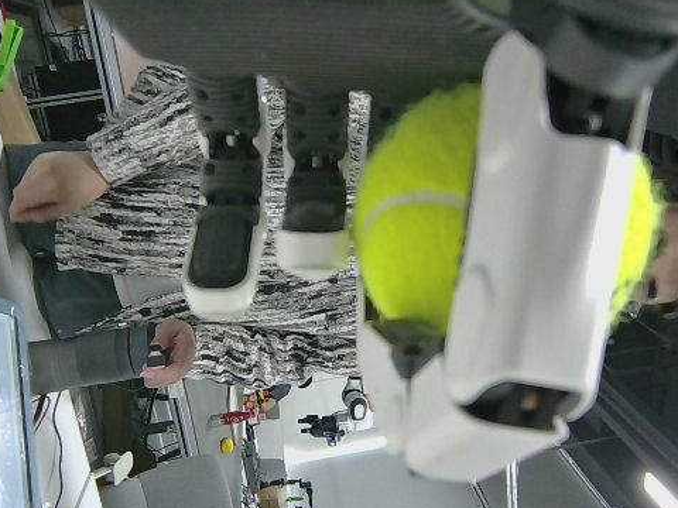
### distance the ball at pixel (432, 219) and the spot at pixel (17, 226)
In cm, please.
about 121.0 cm

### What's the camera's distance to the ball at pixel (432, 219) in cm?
about 10.0 cm

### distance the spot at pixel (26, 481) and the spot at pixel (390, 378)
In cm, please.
about 80.6 cm

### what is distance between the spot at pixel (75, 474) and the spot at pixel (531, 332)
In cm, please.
about 139.2 cm

